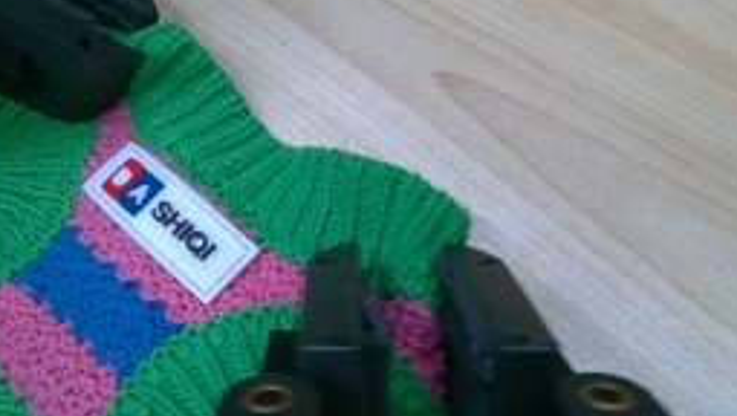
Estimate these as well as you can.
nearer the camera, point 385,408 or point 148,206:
Point 385,408.
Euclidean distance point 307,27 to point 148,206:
2.5 inches.
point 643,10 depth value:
5.6 inches.
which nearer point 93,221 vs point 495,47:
Point 93,221.
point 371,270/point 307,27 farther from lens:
Point 307,27.
